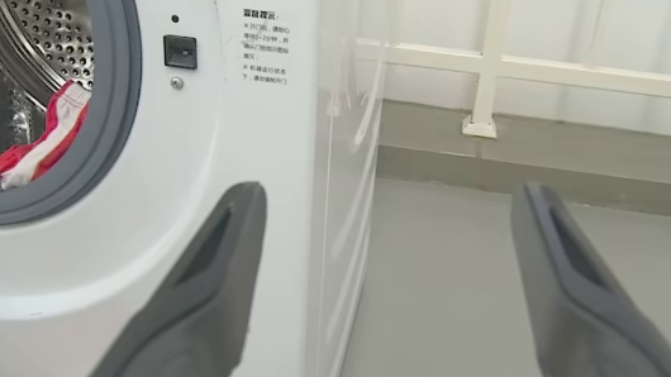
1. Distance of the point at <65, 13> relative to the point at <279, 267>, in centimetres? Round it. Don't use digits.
Fifty-six centimetres.
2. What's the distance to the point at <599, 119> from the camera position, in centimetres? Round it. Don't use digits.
One hundred forty-two centimetres.
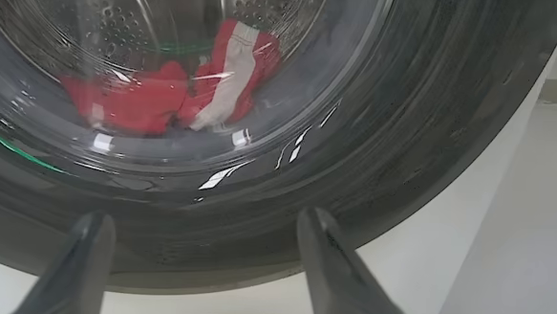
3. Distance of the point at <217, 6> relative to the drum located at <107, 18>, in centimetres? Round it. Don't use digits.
Nine centimetres.
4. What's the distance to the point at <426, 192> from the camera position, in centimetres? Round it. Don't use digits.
Thirty-five centimetres.
